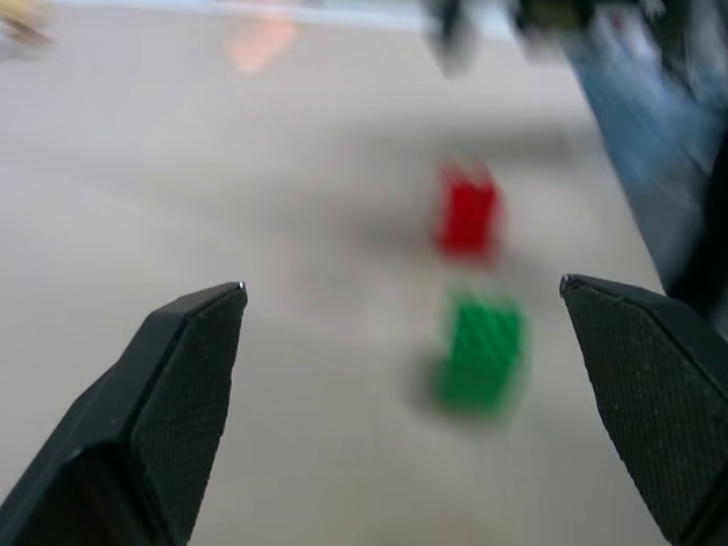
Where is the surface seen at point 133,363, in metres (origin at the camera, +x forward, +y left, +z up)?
(0.066, 0.033, -0.013)

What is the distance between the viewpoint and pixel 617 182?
32.6 centimetres

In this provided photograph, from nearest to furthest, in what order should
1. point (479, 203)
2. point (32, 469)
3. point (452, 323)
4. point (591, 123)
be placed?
point (32, 469) → point (452, 323) → point (479, 203) → point (591, 123)

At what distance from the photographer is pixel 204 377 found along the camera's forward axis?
7.7cm

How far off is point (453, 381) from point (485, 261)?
0.100 m

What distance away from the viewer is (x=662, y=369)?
0.069 m

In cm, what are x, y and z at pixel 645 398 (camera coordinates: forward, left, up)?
(7.3, -4.5, -2.0)

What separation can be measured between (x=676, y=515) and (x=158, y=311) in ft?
0.284

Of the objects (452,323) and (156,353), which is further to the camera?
(452,323)

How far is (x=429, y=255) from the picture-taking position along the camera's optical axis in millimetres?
261

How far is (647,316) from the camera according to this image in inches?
2.89

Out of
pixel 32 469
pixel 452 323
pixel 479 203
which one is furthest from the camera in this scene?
pixel 479 203

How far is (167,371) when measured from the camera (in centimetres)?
6.4

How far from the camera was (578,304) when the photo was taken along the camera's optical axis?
0.318ft

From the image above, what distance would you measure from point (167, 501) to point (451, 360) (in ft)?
0.401

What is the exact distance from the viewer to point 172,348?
68 mm

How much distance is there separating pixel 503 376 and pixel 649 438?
96mm

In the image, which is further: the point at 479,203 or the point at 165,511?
the point at 479,203

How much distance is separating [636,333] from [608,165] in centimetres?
31.8

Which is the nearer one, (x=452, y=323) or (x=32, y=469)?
(x=32, y=469)

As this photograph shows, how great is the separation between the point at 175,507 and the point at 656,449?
7.3cm

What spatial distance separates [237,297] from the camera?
98mm

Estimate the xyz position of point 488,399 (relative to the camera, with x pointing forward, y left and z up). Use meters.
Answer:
(0.175, -0.048, -0.049)
